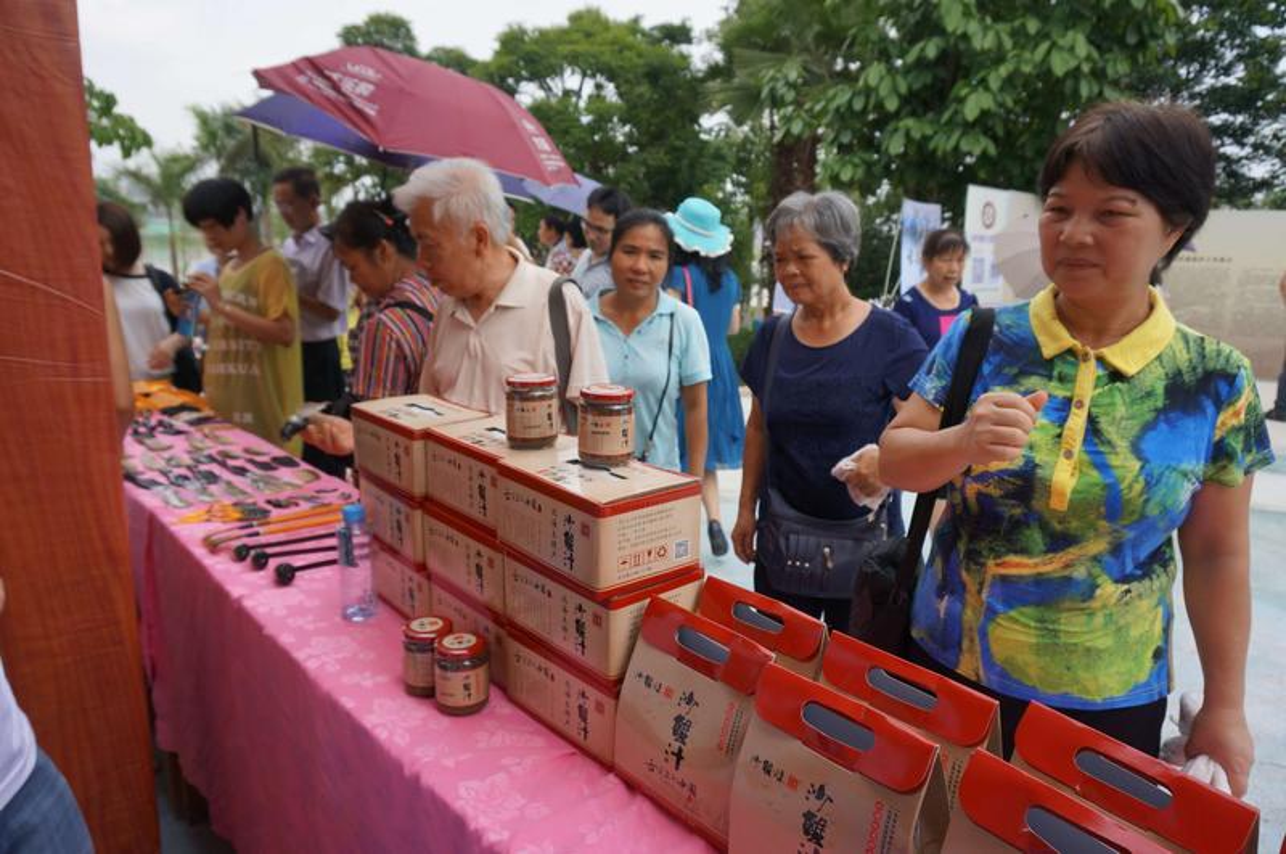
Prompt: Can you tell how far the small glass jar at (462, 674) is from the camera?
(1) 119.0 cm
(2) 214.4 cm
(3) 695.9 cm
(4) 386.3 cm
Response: 1

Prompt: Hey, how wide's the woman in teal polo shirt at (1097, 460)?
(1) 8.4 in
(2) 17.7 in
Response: 2

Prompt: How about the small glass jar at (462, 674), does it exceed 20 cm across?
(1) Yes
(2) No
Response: 2

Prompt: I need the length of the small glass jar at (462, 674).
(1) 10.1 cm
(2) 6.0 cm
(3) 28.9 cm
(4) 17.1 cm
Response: 1

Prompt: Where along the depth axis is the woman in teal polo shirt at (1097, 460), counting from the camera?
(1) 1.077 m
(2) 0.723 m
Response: 1

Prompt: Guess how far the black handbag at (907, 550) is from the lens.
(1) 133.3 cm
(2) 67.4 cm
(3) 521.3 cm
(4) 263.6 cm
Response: 1

